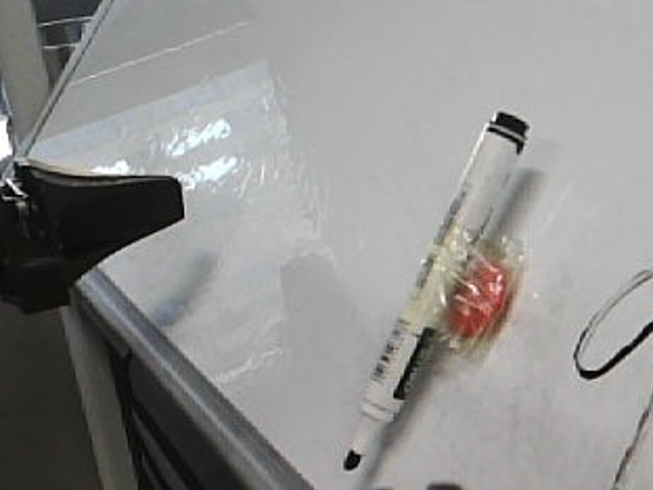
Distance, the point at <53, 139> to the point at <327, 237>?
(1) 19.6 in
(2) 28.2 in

1

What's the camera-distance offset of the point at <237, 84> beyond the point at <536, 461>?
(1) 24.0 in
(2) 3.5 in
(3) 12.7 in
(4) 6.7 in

3

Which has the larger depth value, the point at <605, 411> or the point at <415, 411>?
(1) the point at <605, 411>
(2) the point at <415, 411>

2

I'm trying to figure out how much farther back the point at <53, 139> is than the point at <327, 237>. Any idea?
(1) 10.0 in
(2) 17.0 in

2

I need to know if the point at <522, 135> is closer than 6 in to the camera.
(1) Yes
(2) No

2

